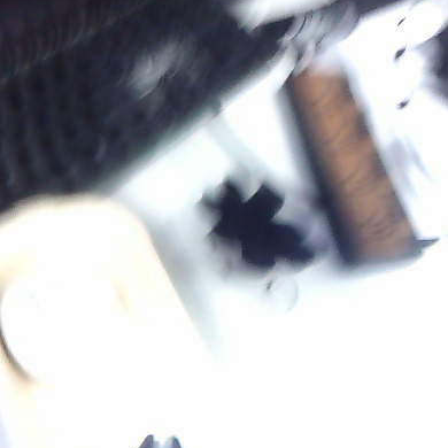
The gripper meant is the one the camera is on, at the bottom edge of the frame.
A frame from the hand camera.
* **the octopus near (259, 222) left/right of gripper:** right
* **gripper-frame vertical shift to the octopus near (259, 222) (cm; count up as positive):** -12.2
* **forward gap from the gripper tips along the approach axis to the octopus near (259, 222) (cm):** 32.3
